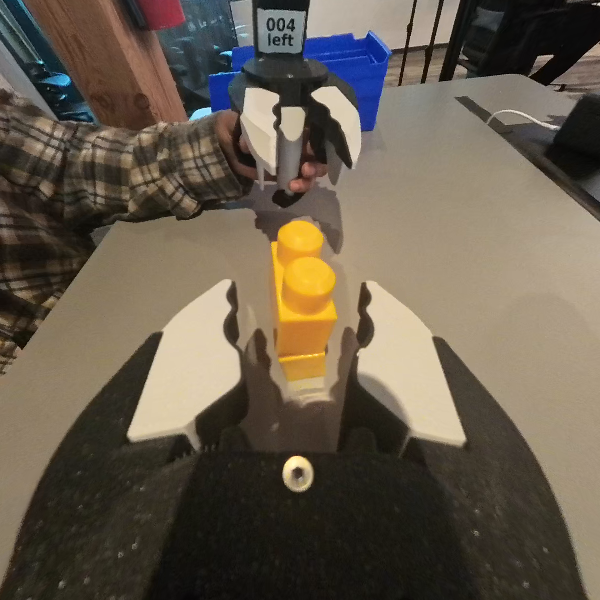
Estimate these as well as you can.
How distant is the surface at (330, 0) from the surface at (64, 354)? Around 523.8 cm.
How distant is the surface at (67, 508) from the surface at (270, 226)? Around 29.7 cm.
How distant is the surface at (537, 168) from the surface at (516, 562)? Around 46.4 cm.
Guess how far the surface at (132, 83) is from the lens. 60.0 cm, roughly.
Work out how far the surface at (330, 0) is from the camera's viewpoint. The surface at (330, 0) sits about 341.5 cm away.
